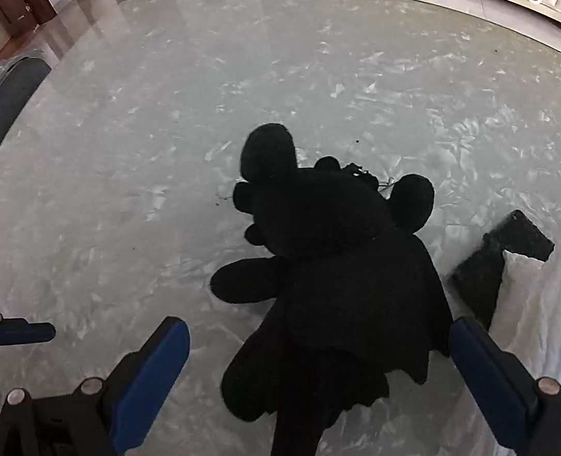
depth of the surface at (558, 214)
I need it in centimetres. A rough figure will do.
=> It's roughly 15 cm from the lens.
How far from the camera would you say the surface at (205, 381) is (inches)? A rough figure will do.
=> The camera is 6 in from the surface at (205, 381).
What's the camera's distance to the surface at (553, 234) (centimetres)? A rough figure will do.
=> Estimated at 14 cm.
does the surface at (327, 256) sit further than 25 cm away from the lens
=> nope
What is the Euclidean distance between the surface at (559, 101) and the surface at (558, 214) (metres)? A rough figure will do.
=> They're about 0.13 m apart.
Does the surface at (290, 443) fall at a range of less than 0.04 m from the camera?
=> nope
